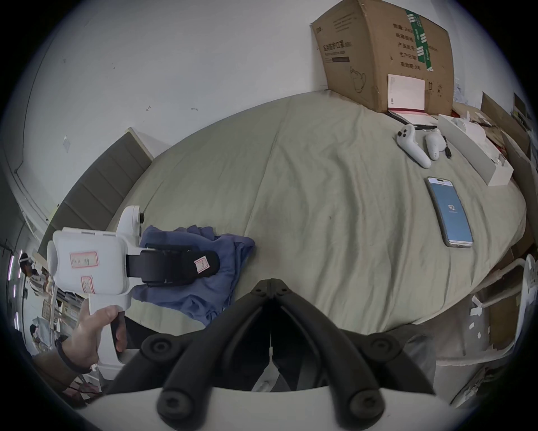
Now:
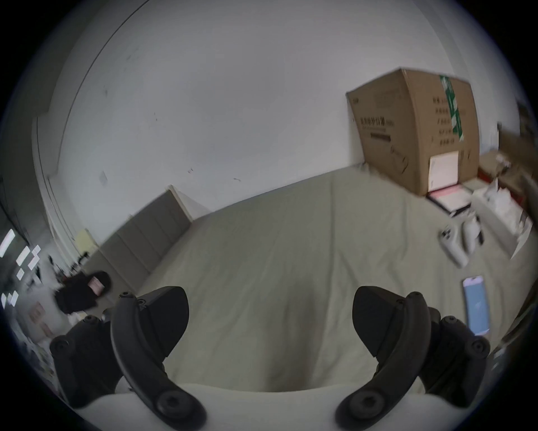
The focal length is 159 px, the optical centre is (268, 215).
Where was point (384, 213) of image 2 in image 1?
[335, 118]
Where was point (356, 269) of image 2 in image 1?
[295, 157]
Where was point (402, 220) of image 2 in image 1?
[354, 123]
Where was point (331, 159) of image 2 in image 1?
[291, 84]
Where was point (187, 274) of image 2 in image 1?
[142, 199]
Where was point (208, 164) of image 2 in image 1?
[166, 98]
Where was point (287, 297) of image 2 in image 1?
[222, 187]
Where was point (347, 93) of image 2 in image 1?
[311, 24]
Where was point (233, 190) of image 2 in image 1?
[191, 120]
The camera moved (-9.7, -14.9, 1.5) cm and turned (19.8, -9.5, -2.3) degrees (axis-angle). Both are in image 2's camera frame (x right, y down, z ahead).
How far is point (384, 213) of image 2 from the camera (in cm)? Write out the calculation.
Match in image 1: (335, 118)
Lens distortion: too large to triangulate
Depth ≈ 47.0 cm
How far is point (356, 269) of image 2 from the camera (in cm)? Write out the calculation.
Match in image 1: (295, 157)
Lens distortion: too large to triangulate
Depth ≈ 35.4 cm
